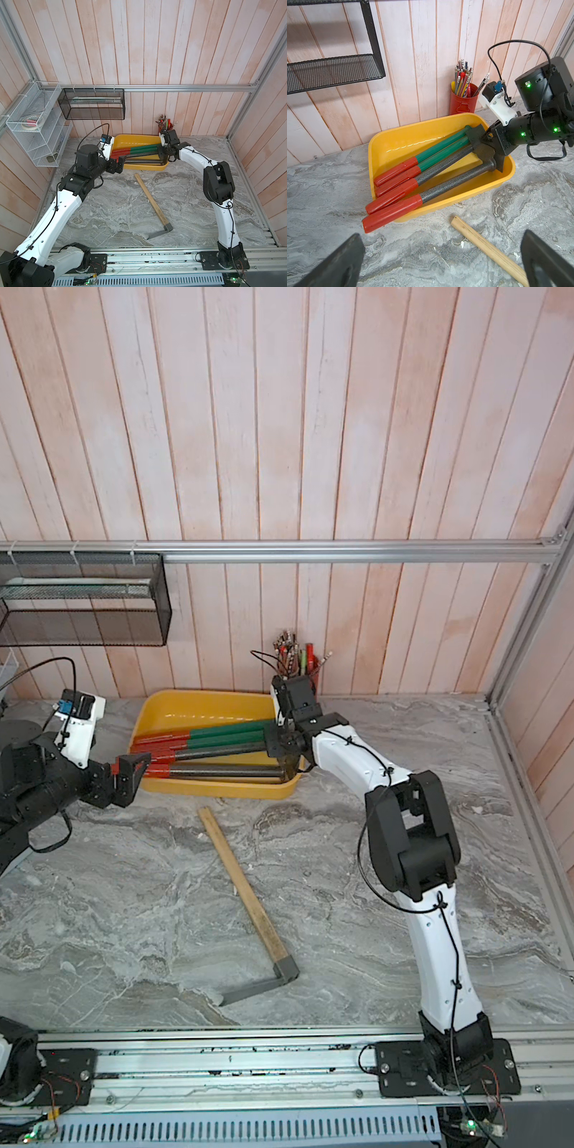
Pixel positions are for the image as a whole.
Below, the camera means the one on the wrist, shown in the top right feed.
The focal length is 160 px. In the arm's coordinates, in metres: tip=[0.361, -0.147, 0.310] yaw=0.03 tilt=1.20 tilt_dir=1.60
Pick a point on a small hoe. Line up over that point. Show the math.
Small hoe: pixel (445, 165)
Going straight down, the gripper lands at: (439, 282)
Error right in the picture ≈ 0.012 m
Error up in the picture ≈ 0.213 m
Picture right, in the arm's axes = (cos(yaw), sin(yaw)) = (cos(0.03), sin(0.03)) = (1.000, 0.030)
Picture up, in the arm's axes = (-sin(yaw), cos(yaw)) = (-0.030, 1.000)
Move = error right × picture right + error up × picture up = 0.012 × (1.000, 0.030) + 0.213 × (-0.030, 1.000) = (0.006, 0.213) m
New position = tip + move = (0.361, -0.147) + (0.006, 0.213) = (0.367, 0.066) m
Distance to move = √(0.006² + 0.213²) = 0.213 m
Lined up before the move (within 0.02 m)? 0.213 ≥ 0.02, so no
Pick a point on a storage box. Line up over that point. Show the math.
Storage box: pixel (395, 144)
Going straight down, the gripper lands at: (439, 282)
Error right in the picture ≈ -0.138 m
Error up in the picture ≈ 0.306 m
Picture right, in the arm's axes = (cos(yaw), sin(yaw)) = (cos(0.03), sin(0.03)) = (1.000, 0.030)
Picture up, in the arm's axes = (-sin(yaw), cos(yaw)) = (-0.030, 1.000)
Move = error right × picture right + error up × picture up = -0.138 × (1.000, 0.030) + 0.306 × (-0.030, 1.000) = (-0.147, 0.302) m
New position = tip + move = (0.361, -0.147) + (-0.147, 0.302) = (0.214, 0.155) m
Distance to move = √((-0.147)² + 0.302²) = 0.336 m
Lined up before the move (within 0.02 m)? 0.336 ≥ 0.02, so no
